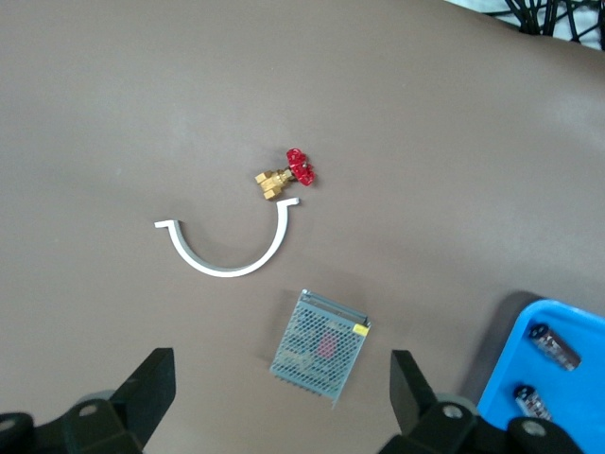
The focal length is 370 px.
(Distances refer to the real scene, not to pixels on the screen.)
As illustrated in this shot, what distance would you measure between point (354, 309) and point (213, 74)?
1.238 ft

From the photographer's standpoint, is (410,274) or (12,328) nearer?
(410,274)

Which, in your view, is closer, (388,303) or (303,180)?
(303,180)

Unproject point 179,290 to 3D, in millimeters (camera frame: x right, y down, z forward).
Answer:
(-184, 87, 531)

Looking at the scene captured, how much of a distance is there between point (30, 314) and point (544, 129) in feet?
2.55

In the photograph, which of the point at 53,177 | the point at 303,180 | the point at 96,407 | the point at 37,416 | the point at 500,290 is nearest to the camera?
the point at 96,407

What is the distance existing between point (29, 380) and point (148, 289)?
247mm

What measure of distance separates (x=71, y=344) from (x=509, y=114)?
70.5 centimetres

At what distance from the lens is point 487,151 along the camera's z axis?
480 mm

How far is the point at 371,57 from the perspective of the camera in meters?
0.48

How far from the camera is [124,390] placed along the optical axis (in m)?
0.12

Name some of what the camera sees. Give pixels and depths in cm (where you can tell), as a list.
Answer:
- mesh power supply (319, 345)
- red-handled brass valve (288, 173): 47.6 cm

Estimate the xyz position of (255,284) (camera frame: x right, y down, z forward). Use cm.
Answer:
(-7.1, 7.6, 52.2)

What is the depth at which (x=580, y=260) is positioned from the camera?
1.587 feet

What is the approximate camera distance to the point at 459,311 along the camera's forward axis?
503 millimetres

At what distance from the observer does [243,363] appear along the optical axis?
1.754ft

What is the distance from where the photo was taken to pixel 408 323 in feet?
1.67

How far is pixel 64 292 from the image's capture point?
54.4 cm
